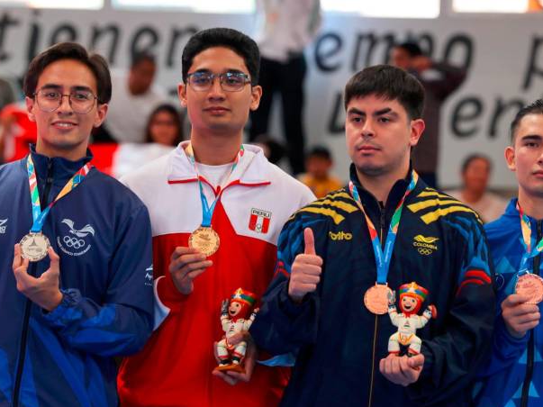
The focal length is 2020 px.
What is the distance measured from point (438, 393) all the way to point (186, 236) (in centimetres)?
142

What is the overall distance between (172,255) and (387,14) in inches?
684

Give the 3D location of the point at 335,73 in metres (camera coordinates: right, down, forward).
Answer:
(0.79, -1.61, 24.92)

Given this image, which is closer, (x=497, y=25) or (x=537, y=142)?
(x=537, y=142)

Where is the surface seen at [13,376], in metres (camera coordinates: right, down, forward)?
(-0.92, 0.62, 7.21)

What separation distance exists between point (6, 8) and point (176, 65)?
7.74 ft

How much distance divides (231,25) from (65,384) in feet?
59.1

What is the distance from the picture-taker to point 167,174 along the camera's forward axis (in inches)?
329

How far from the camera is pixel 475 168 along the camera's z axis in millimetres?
20993

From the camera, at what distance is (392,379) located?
22.8 ft

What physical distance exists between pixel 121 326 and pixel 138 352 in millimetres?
513

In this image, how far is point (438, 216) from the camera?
25.2 ft

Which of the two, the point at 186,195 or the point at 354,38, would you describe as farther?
the point at 354,38

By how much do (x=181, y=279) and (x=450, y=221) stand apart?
1042 millimetres

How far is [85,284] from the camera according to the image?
753 cm

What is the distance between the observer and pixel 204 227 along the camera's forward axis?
25.9 feet

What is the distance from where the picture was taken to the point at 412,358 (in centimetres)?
691

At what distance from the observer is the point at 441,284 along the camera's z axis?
748cm

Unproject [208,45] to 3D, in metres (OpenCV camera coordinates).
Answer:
(-0.26, -0.66, 8.39)

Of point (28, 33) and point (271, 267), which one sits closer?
point (271, 267)

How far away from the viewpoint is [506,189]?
23.6m
